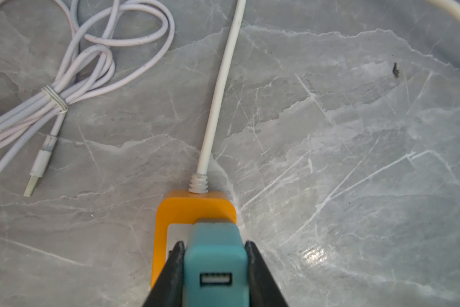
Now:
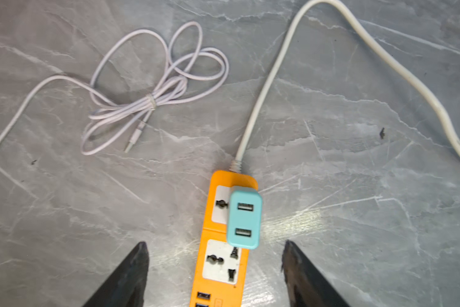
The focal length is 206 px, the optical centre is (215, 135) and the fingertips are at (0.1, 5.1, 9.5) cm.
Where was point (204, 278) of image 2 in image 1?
out of view
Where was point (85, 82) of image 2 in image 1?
out of view
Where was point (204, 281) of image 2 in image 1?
out of view
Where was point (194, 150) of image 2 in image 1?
[148, 159]
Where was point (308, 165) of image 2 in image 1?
[316, 136]
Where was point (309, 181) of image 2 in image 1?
[322, 159]
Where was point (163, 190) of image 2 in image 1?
[112, 235]
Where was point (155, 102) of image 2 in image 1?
[62, 99]
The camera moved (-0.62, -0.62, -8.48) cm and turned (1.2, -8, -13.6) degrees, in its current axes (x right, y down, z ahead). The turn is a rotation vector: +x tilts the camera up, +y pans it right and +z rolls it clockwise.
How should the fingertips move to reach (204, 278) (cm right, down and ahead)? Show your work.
Same point in image 1: out of view, so can't triangulate
Depth by eye ≈ 19.9 cm
Right of the camera ≈ -1.1 cm
Down from the camera ≈ 12.9 cm
From the fingertips = (right, down, depth) - fingertips = (-1.1, 12.9, 19.9) - (0.1, 5.1, 9.5) = (-1.2, 7.8, 10.4) cm
Between the fingers? no
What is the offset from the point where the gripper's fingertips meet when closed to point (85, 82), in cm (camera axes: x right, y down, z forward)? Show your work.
Same point in image 1: out of view, so can't triangulate
Depth by eye ≈ 26.0 cm
Right of the camera ≈ -16.5 cm
Down from the camera ≈ -6.2 cm
From the fingertips = (right, down, depth) - fingertips = (-16.5, -6.2, 26.0) - (0.1, 5.1, 9.5) = (-16.6, -11.3, 16.5) cm
Between the fingers? no
